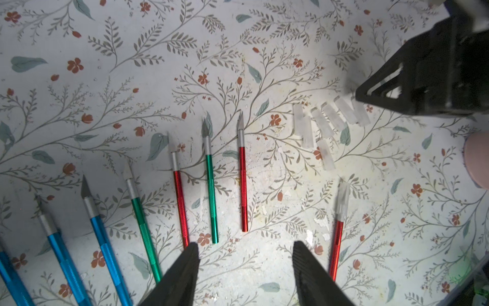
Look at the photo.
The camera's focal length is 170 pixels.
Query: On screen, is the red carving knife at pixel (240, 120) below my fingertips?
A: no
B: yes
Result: A
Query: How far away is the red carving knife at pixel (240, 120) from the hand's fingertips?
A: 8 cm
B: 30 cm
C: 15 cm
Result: C
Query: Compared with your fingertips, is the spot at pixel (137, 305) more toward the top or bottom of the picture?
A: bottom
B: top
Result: A
